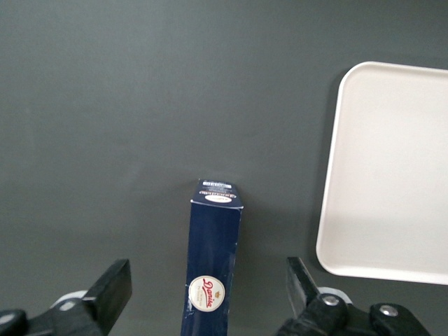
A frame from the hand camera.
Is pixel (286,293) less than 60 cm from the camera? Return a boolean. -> True
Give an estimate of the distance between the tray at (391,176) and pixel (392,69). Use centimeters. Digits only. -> 12.3
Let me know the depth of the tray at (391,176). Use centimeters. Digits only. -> 32.0
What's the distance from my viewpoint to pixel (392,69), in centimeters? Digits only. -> 30.7
